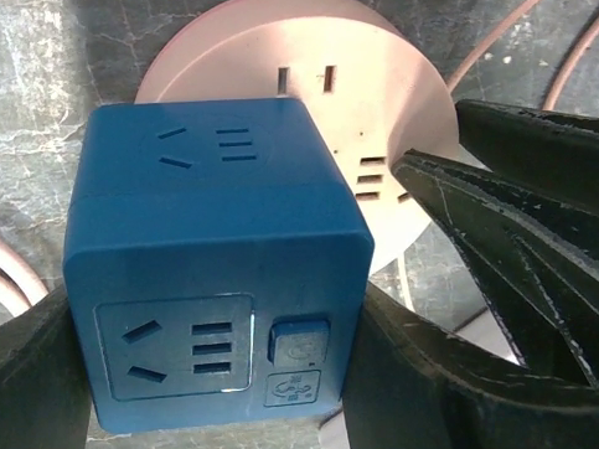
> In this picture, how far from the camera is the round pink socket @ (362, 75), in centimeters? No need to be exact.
Around 15 cm.
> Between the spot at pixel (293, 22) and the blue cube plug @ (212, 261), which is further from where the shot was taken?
My answer is the spot at pixel (293, 22).
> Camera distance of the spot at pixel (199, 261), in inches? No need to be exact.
4 in, roughly.
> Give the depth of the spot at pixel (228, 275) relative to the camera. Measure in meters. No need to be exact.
Looks like 0.10 m.
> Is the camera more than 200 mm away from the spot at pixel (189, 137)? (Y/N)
N.
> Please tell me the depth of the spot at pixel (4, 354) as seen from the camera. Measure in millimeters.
I'd say 82 mm.
